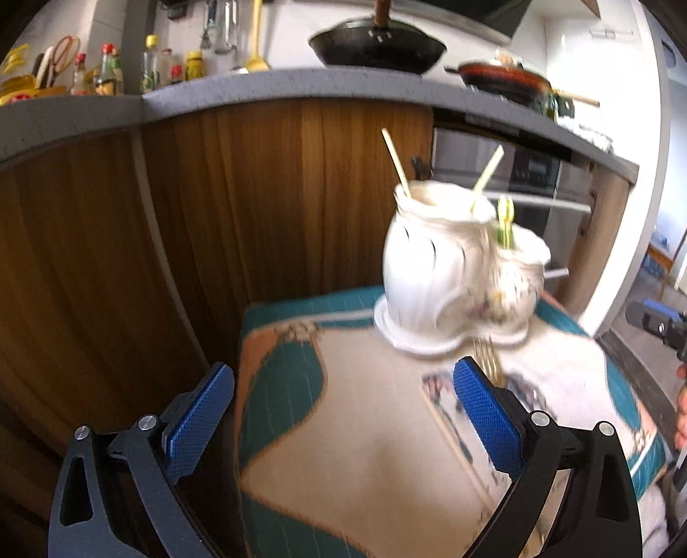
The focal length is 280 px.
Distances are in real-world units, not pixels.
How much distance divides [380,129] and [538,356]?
0.388 meters

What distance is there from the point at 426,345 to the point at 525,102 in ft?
2.835

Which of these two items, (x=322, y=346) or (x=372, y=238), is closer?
(x=322, y=346)

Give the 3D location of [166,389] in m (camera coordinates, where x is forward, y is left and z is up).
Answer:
(0.338, 0.276, -0.169)

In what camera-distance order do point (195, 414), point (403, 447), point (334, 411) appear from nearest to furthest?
point (195, 414) < point (403, 447) < point (334, 411)

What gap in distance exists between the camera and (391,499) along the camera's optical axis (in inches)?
5.82

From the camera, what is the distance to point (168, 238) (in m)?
0.393

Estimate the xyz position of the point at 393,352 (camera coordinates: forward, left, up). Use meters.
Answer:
(0.271, -0.051, -0.075)

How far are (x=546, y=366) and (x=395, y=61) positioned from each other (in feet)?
2.215

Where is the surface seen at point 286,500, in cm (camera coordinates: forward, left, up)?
(14.4, 4.1, -15.5)

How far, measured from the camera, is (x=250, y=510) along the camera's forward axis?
0.134 metres

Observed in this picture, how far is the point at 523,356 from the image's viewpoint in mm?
257

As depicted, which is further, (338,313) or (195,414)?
(338,313)

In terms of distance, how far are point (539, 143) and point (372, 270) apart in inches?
22.54

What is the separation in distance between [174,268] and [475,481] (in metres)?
0.517

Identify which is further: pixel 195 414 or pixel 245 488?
pixel 245 488

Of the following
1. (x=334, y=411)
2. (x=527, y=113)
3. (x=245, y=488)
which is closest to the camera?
(x=245, y=488)

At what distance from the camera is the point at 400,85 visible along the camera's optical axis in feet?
1.062

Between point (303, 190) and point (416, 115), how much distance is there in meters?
0.224

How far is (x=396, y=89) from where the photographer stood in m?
0.327

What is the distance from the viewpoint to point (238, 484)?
0.154 m

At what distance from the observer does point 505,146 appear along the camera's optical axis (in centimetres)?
43.7

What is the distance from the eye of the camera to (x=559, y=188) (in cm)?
52.2
